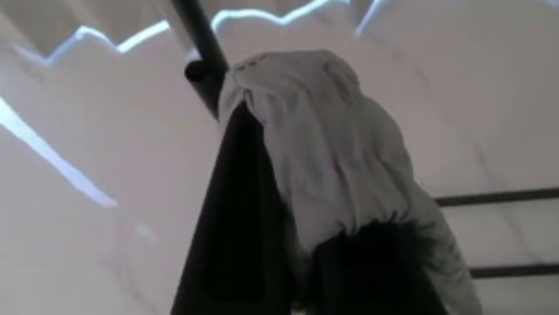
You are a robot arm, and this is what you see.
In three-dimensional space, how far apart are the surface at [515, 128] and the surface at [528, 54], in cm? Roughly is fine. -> 18 centimeters
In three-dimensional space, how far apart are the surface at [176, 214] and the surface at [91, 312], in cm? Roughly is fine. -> 28 centimeters
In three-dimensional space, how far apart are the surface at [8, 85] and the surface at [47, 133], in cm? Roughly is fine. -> 20 centimeters
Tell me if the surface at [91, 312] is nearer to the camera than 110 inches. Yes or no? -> yes
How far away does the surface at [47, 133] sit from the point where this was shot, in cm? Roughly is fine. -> 146 centimeters
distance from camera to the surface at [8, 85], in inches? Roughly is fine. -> 60 inches
